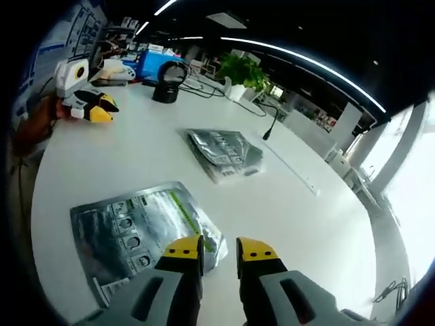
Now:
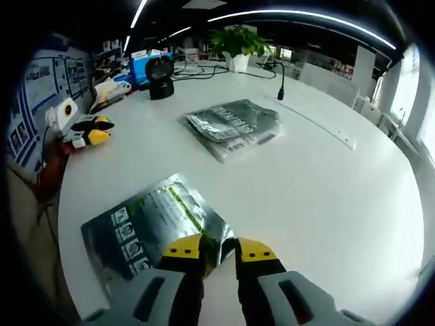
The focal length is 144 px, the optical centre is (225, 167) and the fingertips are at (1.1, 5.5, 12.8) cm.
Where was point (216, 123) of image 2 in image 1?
[214, 147]
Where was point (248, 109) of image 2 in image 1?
[240, 142]
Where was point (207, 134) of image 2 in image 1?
[206, 154]
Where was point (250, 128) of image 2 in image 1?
[240, 160]
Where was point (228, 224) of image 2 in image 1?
[221, 233]
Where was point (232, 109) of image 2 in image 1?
[227, 138]
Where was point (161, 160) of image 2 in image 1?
[162, 165]
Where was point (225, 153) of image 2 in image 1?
[220, 176]
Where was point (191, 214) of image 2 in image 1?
[190, 219]
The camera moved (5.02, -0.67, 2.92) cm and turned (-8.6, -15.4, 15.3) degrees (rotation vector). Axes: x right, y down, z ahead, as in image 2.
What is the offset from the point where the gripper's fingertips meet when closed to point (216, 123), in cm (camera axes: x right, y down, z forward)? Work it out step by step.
Same point in image 1: (214, 147)
Lens distortion: small
Without the rotation = (214, 147) rotated by (8.6, 15.4, -15.3) degrees = (245, 123)
Parallax in x = 245 − 216 = 29 px
Pixels from centre = 245 − 225 = 20 px
Depth = (focal length × move right − pixels from centre × move ahead) / parallax = (144 × 5.02 − 20 × 2.92) / 29 = (722.88 − 58.4) / 29 = 664.48 / 29 = 22.9 cm
Right of the camera ≈ -1.5 cm
Down from the camera ≈ -7.2 cm
Offset = (right, down, depth) − fingertips = (-1.5, -7.2, 22.9) − (1.1, 5.5, 12.8) = (-2.6, -12.7, 10.1) cm
If I closed now, would that point be between the fingertips? no
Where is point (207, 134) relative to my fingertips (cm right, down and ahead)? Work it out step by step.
Same point in image 1: (206, 154)
Lens distortion: small
Without the rotation = (206, 154) rotated by (8.6, 15.4, -15.3) degrees = (239, 132)
Parallax in x = 239 − 207 = 32 px
Pixels from centre = 239 − 225 = 14 px
Depth = (focal length × move right − pixels from centre × move ahead) / parallax = (144 × 5.02 − 14 × 2.92) / 32 = (722.88 − 40.88) / 32 = 682 / 32 = 21.3 cm
Right of the camera = (x − centre x) × depth / focal length = (207 − 225) × 21.3 / 144 = -2.7 cm
Down from the camera = (y − centre y) × depth / focal length = (134 − 167) × 21.3 / 144 = -4.9 cm
Offset = (right, down, depth) − fingertips = (-2.7, -4.9, 21.3) − (1.1, 5.5, 12.8) = (-3.8, -10.4, 8.5) cm
If I closed now, would that point be between the fingertips? no
